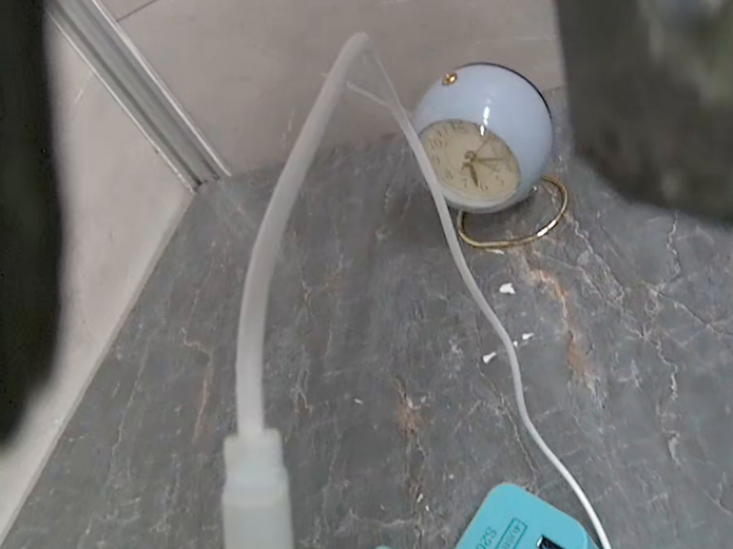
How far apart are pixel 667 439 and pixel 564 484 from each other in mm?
50

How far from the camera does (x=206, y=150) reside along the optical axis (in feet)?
2.626

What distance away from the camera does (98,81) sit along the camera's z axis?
2.362 feet

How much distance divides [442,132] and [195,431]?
267mm

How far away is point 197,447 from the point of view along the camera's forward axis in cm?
50.6

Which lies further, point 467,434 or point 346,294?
point 346,294

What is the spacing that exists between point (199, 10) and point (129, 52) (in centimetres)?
10.7

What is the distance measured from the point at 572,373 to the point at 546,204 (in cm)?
12.6

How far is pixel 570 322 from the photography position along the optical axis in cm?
42.1

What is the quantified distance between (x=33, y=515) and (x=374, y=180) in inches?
14.82

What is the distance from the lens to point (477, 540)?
33.4 cm

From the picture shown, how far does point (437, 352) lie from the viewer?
0.453m

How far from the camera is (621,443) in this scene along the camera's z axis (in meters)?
0.364

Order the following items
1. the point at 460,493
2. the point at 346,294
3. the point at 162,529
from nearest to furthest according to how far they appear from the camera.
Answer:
the point at 460,493 → the point at 162,529 → the point at 346,294

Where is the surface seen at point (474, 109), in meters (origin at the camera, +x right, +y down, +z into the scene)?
(0.062, -0.095, 0.433)

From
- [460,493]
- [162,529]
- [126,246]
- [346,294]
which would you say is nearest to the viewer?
[460,493]

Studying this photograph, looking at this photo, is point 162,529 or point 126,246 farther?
point 126,246

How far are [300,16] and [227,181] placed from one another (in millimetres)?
184

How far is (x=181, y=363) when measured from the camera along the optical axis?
1.893ft

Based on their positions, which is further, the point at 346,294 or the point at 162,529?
the point at 346,294

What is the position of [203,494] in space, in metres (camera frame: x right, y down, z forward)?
(-0.112, 0.135, 0.474)

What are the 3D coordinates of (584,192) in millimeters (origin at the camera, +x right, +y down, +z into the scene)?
(136, -52, 476)

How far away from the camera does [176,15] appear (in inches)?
27.28
